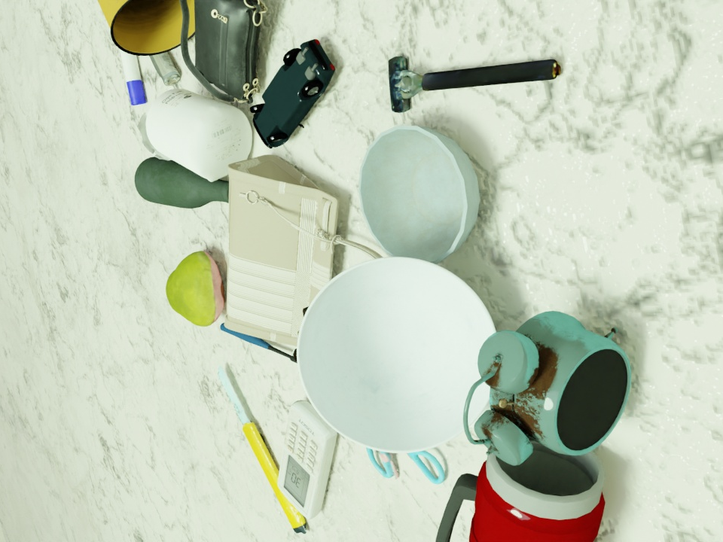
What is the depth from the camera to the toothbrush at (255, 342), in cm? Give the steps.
Edges: (220, 329), (296, 356)
Physical size across the line of sight ≈ 9.1 cm
Apparent size = √((296 - 220)² + (356 - 329)²) = 81 px
Focal length ≈ 690 px
Depth = focal length · physical size / apparent size = 690 · 9.1 / 81 = 77.5 cm
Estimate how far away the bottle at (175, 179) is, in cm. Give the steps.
Edges: (134, 176), (228, 195)
Physical size across the line of sight ≈ 10.7 cm
Apparent size = √((228 - 134)² + (195 - 176)²) = 96 px
Depth = focal length · physical size / apparent size = 690 · 10.7 / 96 = 76.9 cm
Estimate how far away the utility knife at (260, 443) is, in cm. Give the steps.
Edges: (220, 368), (303, 533)
Physical size across the line of sight ≈ 22.5 cm
Apparent size = √((303 - 220)² + (533 - 368)²) = 185 px
Depth = focal length · physical size / apparent size = 690 · 22.5 / 185 = 83.9 cm
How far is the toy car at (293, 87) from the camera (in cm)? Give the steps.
Edges: (319, 42), (263, 142)
Physical size across the line of sight ≈ 10.2 cm
Apparent size = √((319 - 263)² + (142 - 42)²) = 115 px
Depth = focal length · physical size / apparent size = 690 · 10.2 / 115 = 61.2 cm
